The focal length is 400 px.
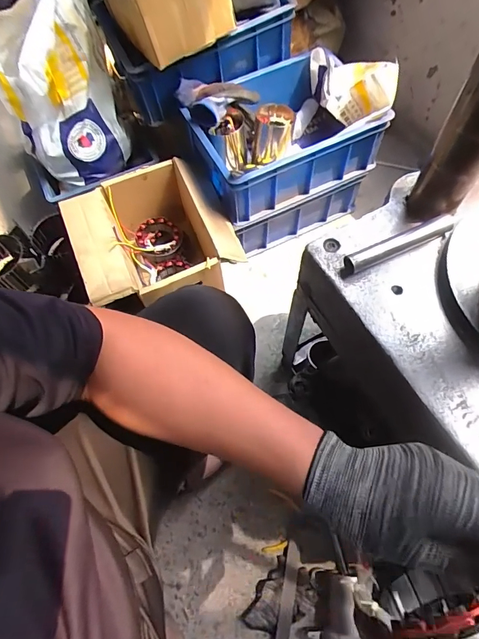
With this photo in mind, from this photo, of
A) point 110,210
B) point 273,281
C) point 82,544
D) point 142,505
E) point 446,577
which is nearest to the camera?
point 446,577

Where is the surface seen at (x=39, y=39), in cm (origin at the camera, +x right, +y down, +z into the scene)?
(-42.3, -59.4, 84.1)

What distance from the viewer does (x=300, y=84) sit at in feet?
3.198

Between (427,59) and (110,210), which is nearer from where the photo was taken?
(110,210)

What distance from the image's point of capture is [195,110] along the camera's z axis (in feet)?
2.761

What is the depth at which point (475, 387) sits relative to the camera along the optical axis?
0.439 m

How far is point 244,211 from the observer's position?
878mm

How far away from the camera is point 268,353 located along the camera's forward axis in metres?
0.926

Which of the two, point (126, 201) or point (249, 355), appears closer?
point (249, 355)

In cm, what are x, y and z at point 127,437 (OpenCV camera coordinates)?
(-12.4, 13.1, 43.9)

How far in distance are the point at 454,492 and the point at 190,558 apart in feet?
2.113

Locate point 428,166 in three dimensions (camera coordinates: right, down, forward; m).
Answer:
(0.246, -0.199, 0.515)

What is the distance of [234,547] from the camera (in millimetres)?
757

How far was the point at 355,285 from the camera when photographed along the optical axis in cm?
50.1

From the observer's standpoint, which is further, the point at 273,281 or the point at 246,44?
the point at 273,281

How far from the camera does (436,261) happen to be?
510 mm

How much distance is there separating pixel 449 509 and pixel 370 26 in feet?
4.283

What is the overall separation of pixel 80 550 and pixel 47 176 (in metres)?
0.922

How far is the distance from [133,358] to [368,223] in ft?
1.213

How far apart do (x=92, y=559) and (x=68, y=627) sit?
1.86 inches

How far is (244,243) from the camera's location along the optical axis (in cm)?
99.0

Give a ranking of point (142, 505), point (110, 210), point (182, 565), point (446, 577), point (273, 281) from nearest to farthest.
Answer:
point (446, 577) → point (142, 505) → point (182, 565) → point (110, 210) → point (273, 281)

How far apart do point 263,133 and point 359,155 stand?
0.225 m
